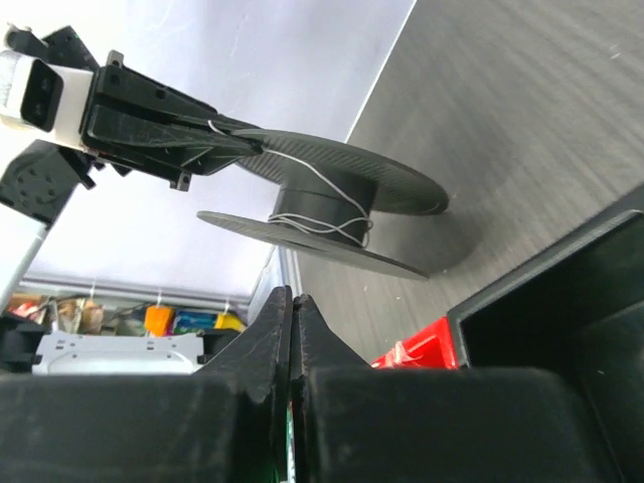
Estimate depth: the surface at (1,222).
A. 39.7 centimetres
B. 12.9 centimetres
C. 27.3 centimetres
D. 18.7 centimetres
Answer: A
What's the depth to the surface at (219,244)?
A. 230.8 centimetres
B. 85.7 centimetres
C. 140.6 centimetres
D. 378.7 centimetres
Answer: B
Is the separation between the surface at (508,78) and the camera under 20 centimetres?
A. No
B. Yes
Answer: A
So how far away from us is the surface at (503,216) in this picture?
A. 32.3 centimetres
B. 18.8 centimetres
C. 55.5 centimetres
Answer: A
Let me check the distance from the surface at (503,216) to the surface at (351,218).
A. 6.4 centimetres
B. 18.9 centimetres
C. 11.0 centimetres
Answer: C
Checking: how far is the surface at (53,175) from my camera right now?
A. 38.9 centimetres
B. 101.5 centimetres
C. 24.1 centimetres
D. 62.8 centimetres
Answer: A
